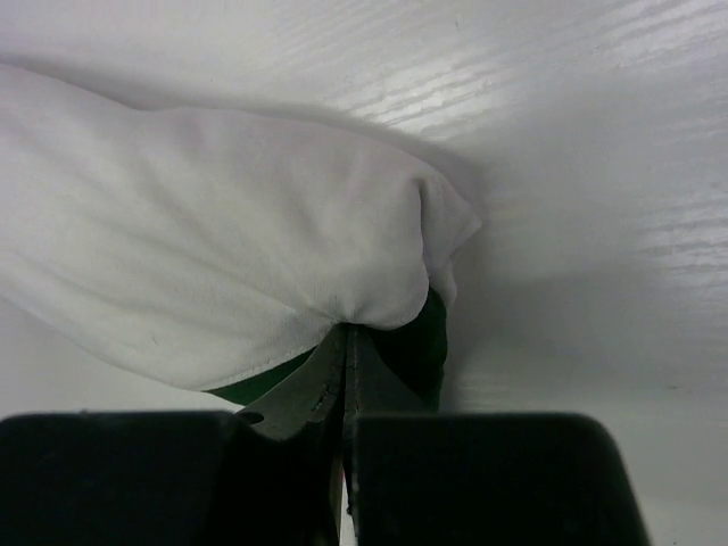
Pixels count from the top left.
The distance between the lens and the white cloth at pixel [206, 250] is 16cm.
The green sleeve at pixel [415, 341] appears at a camera distance of 14cm.
The range from the camera to the point at [568, 364] is 14cm.
Measured point to point, the green sleeve at pixel [415, 341] and the point at [163, 116] are 12cm apart.
From the white cloth at pixel [206, 250] to the point at [440, 344] it is 9cm.
The point at [443, 101] is at a depth of 13cm.
In camera coordinates, the point at [440, 344] has a depth of 15cm.
Along the optical axis, the point at [163, 116] is offset behind the point at [691, 74] by 6cm.
